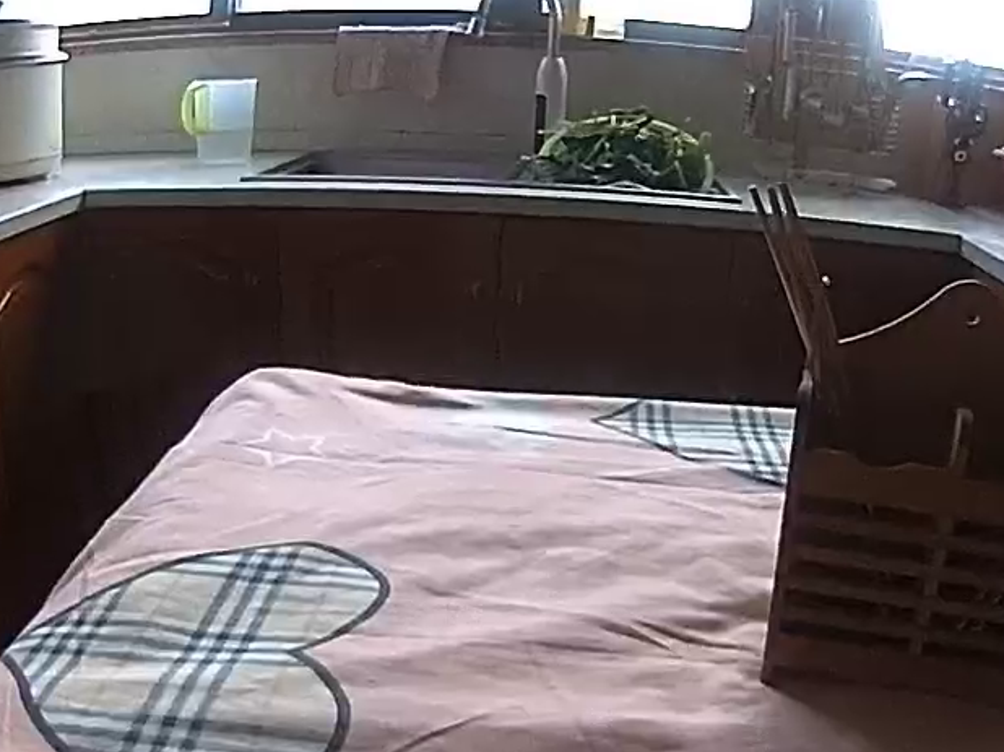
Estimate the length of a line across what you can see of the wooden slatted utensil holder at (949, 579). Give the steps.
Real size ≈ 19.0 cm
Edge pixels: (926, 691), (982, 284)
Apparent size = √((982 − 926)² + (691 − 284)²) = 411 px
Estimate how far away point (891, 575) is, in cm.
42.9
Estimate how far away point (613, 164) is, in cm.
165.6
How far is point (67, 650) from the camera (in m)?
0.416
